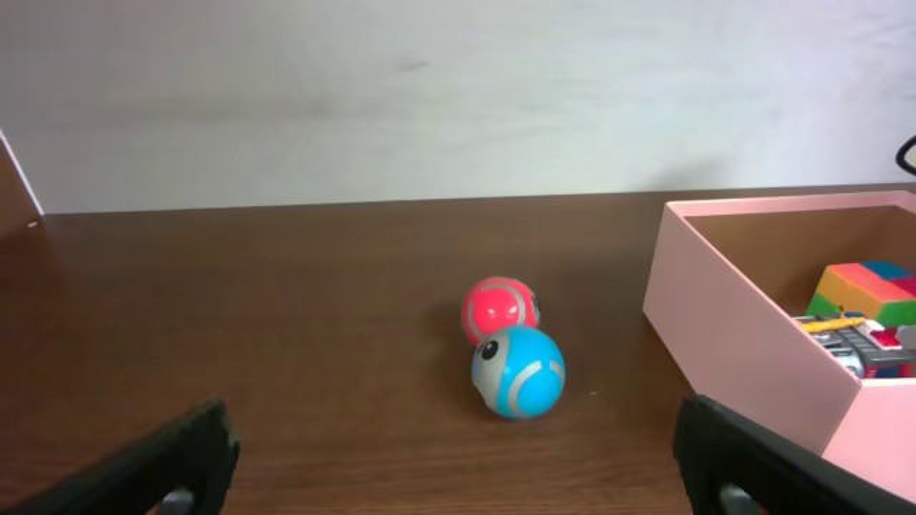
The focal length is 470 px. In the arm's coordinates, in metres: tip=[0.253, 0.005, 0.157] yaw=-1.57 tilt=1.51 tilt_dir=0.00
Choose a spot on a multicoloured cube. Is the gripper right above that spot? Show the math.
Multicoloured cube: at (869, 286)
Spot straight below the gripper: below the image
Offset right in the image ≈ 0.297 m
Offset up in the image ≈ 0.216 m
Image right, in the arm's axes = (cos(yaw), sin(yaw)) = (cos(-1.57), sin(-1.57)) = (0.001, -1.000)
Image up, in the arm's axes = (-sin(yaw), cos(yaw)) = (1.000, 0.001)
Move = offset right × image right + offset up × image up = 0.297 × (0.001, -1.000) + 0.216 × (1.000, 0.001) = (0.216, -0.297) m
New position = tip + move = (0.253, 0.005) + (0.216, -0.297) = (0.469, -0.292) m
Length of the move = √(0.216² + (-0.297)²) = 0.367 m
Lined up (within 0.02 m)? 0.367 ≥ 0.02, so no
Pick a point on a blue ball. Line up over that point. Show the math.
Blue ball: at (517, 366)
Spot straight below the gripper: below the image
Offset right in the image ≈ 0.032 m
Offset up in the image ≈ 0.142 m
Image right, in the arm's axes = (cos(yaw), sin(yaw)) = (cos(-1.57), sin(-1.57)) = (0.001, -1.000)
Image up, in the arm's axes = (-sin(yaw), cos(yaw)) = (1.000, 0.001)
Move = offset right × image right + offset up × image up = 0.032 × (0.001, -1.000) + 0.142 × (1.000, 0.001) = (0.142, -0.032) m
New position = tip + move = (0.253, 0.005) + (0.142, -0.032) = (0.395, -0.027) m
Length of the move = √(0.142² + (-0.032)²) = 0.146 m
Already lined up (within 0.02 m)? 0.146 ≥ 0.02, so no
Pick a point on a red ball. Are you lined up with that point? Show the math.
Red ball: at (501, 306)
Spot straight below the gripper: below the image
Offset right in the image ≈ 0.027 m
Offset up in the image ≈ 0.203 m
Image right, in the arm's axes = (cos(yaw), sin(yaw)) = (cos(-1.57), sin(-1.57)) = (0.001, -1.000)
Image up, in the arm's axes = (-sin(yaw), cos(yaw)) = (1.000, 0.001)
Move = offset right × image right + offset up × image up = 0.027 × (0.001, -1.000) + 0.203 × (1.000, 0.001) = (0.203, -0.027) m
New position = tip + move = (0.253, 0.005) + (0.203, -0.027) = (0.456, -0.022) m
Length of the move = √(0.203² + (-0.027)²) = 0.205 m
Lined up (within 0.02 m)? 0.205 ≥ 0.02, so no
